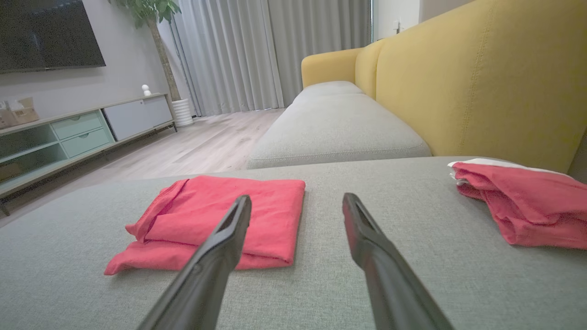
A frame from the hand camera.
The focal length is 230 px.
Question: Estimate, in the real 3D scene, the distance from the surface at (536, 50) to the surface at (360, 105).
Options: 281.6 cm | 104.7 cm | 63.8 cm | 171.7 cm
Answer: 63.8 cm

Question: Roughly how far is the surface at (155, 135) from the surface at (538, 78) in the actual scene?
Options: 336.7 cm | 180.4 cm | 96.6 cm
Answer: 336.7 cm

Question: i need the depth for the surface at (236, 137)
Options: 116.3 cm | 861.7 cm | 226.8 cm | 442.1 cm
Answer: 226.8 cm

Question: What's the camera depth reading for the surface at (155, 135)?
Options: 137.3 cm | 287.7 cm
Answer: 287.7 cm

